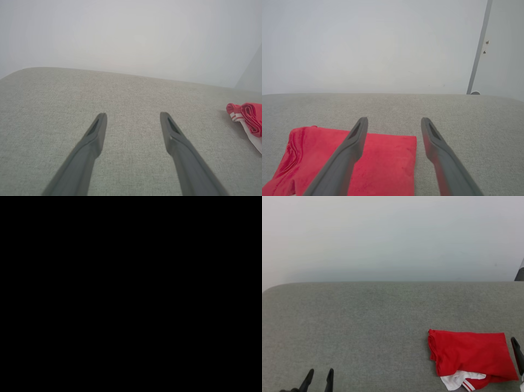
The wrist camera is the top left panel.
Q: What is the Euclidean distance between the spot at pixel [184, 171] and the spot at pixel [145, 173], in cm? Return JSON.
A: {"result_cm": 14}
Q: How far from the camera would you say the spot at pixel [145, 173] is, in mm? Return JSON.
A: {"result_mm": 182}
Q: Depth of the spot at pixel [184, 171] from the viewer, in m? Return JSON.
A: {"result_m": 0.06}
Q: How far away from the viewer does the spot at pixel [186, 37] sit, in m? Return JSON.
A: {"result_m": 0.60}
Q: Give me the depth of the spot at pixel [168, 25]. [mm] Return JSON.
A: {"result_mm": 569}
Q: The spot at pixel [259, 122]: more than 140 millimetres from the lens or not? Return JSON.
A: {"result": true}
